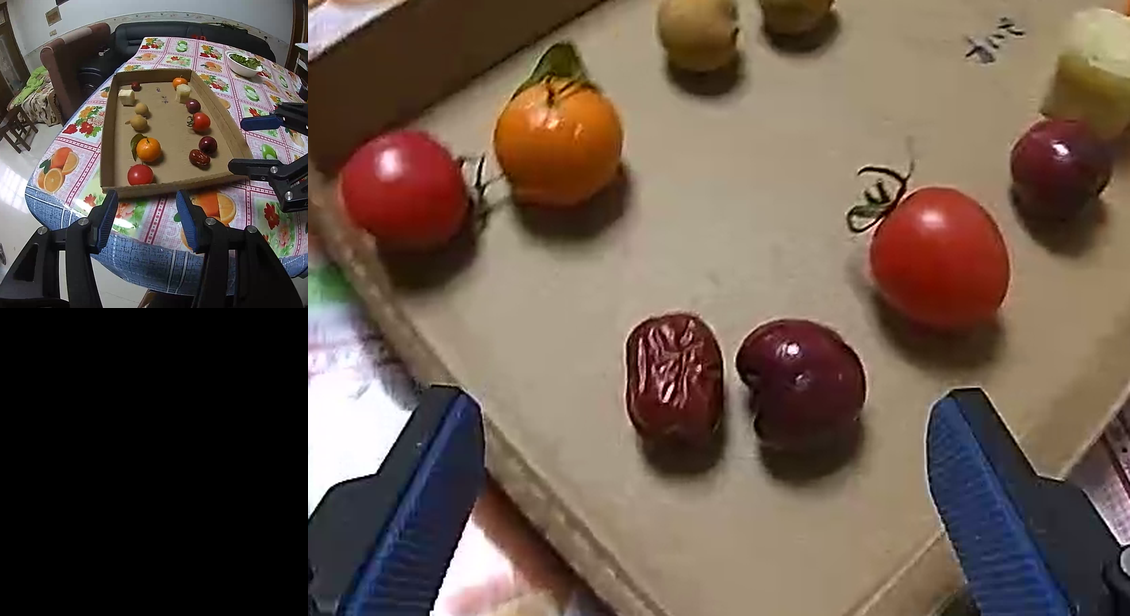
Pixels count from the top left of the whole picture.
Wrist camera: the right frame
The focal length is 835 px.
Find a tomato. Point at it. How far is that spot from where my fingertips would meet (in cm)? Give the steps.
Where the fingertips would meet: at (707, 413), depth ≈ 12.9 cm
Tomato: at (939, 258), depth ≈ 18.2 cm
Ahead = object depth − fingertip depth = 18.2 − 12.9 = 5.3 cm
Right of the fingertips ≈ 5.3 cm
Down from the fingertips ≈ -2.0 cm
Straight-line distance = √(ahead² + right² + down²) = √(5.3² + 5.3² + (-2.0)²) = 7.8 cm
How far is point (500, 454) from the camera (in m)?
0.15
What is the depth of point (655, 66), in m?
0.26
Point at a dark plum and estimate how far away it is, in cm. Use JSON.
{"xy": [802, 384], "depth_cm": 17.0}
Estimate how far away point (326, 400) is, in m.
0.19
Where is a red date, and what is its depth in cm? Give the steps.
Pixel: (677, 377)
Edges: (675, 313), (675, 447)
Span in pixels = 447 − 313 = 134 px
Real span ≈ 3.0 cm
Depth = focal length × real span / span in pixels = 835 × 3.0 / 134 = 18.7 cm
